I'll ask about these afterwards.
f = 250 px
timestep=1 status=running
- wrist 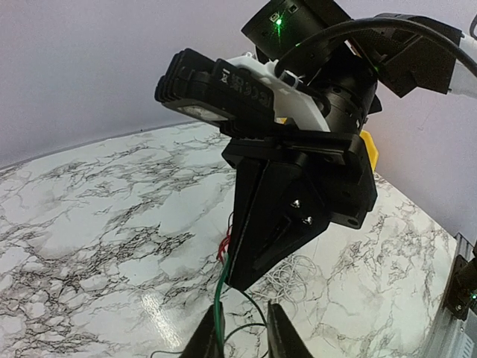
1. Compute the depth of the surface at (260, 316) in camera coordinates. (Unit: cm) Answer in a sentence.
The z-distance from the camera to the surface at (260, 316) is 29.3 cm.
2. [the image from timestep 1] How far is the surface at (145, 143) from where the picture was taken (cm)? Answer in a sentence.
In camera coordinates, the surface at (145, 143) has a depth of 53.1 cm.
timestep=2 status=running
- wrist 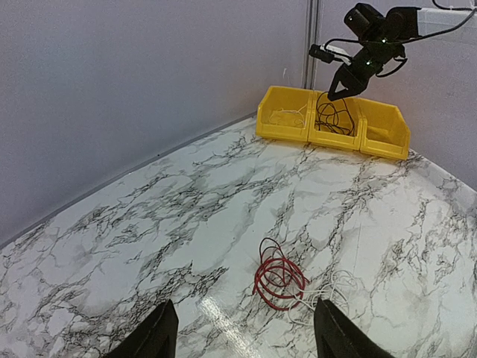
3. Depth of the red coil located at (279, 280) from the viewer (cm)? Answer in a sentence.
Measured from the camera, the red coil located at (279, 280) is 34.4 cm away.
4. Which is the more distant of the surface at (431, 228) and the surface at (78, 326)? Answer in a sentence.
Of the surface at (431, 228) and the surface at (78, 326), the one farther from the camera is the surface at (431, 228).
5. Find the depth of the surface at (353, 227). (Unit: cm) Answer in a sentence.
In camera coordinates, the surface at (353, 227) has a depth of 40.2 cm.
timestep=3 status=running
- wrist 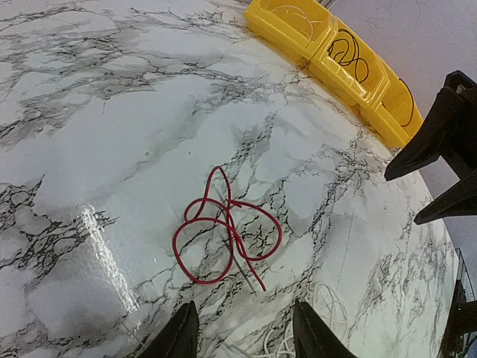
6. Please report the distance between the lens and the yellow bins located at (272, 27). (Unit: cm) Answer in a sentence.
The z-distance from the camera to the yellow bins located at (272, 27) is 31.2 cm.
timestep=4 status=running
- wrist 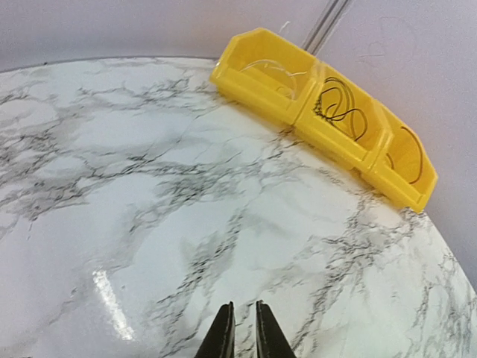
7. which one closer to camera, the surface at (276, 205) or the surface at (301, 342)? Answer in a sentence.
Comparing how far the surface at (276, 205) and the surface at (301, 342) are from the camera, the nearer is the surface at (301, 342).
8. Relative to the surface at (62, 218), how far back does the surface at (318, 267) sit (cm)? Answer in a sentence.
Measured from the camera, the surface at (318, 267) sits behind the surface at (62, 218) by 6.9 cm.
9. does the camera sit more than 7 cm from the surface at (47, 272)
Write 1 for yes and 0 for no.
1
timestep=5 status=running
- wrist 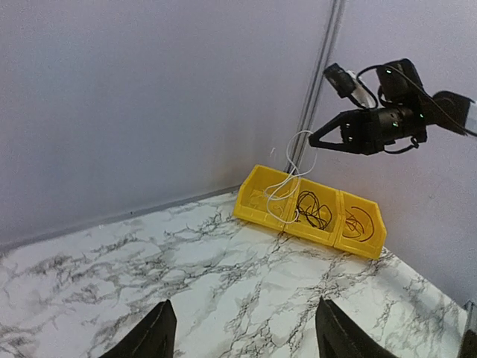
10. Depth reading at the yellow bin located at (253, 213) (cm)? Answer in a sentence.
The yellow bin located at (253, 213) appears at a camera distance of 56.4 cm.
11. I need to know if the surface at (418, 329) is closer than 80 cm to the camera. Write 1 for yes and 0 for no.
1
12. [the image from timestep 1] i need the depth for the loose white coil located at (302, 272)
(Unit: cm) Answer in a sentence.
Seen from the camera, the loose white coil located at (302, 272) lies at a depth of 36.0 cm.
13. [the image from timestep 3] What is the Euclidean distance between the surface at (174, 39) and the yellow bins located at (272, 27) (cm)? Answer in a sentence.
Going straight from the surface at (174, 39) to the yellow bins located at (272, 27) covers 14.9 cm.
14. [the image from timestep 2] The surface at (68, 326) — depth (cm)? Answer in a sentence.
In camera coordinates, the surface at (68, 326) has a depth of 27.8 cm.
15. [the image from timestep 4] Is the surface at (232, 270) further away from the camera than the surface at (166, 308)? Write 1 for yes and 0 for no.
1
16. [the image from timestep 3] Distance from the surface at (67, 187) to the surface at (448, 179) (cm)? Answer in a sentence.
The distance separating the surface at (448, 179) and the surface at (67, 187) is roughly 65.9 cm.
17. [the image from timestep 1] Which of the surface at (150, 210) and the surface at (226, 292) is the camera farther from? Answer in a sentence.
Of the pair the surface at (150, 210) and the surface at (226, 292), the one farther out is the surface at (150, 210).
